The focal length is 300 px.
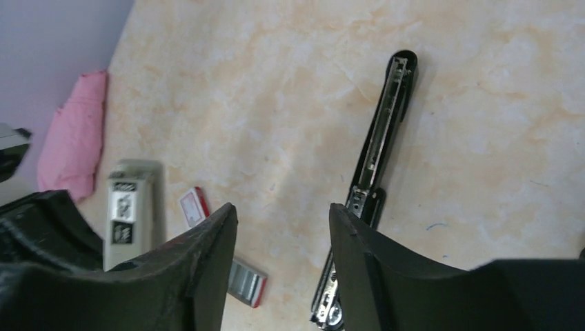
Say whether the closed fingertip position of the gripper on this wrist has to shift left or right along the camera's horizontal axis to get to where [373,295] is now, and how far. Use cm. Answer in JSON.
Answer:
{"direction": "right", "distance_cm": 2.3}

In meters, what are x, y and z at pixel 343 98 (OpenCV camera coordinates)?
(0.058, -0.079, 0.341)

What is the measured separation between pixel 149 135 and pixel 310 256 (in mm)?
362

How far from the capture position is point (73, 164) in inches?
21.90

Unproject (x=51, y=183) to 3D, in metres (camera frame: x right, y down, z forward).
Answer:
(-0.471, 0.032, 0.575)

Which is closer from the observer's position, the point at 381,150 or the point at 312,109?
the point at 381,150

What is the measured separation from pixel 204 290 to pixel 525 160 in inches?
10.94

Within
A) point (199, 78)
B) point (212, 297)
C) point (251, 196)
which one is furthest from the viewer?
point (199, 78)

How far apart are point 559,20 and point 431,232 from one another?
21.1cm

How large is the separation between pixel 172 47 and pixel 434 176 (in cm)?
47.6

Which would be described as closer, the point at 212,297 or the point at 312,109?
the point at 212,297

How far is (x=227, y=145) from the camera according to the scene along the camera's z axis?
42.1 centimetres

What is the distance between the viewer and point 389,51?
0.32 meters

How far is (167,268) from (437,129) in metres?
0.28

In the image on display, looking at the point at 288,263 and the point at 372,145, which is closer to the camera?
the point at 372,145

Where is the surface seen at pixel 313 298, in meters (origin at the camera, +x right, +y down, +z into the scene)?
(0.023, 0.142, 0.324)

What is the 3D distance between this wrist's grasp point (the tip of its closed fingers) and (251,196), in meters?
0.24

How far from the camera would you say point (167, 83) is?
1.686 feet

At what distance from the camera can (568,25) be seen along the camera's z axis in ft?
0.81

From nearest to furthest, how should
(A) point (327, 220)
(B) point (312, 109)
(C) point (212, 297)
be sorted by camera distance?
(C) point (212, 297) < (A) point (327, 220) < (B) point (312, 109)

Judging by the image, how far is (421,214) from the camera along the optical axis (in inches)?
11.15

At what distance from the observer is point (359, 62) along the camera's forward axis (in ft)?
1.11

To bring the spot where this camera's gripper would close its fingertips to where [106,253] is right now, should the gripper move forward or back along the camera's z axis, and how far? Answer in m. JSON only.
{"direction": "forward", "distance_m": 0.039}

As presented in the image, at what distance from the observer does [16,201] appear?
228 mm

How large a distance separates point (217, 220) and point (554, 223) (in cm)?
26.5

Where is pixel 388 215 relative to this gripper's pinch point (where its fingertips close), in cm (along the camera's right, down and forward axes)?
(9.9, 2.8, 14.9)

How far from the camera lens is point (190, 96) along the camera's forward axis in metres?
0.48
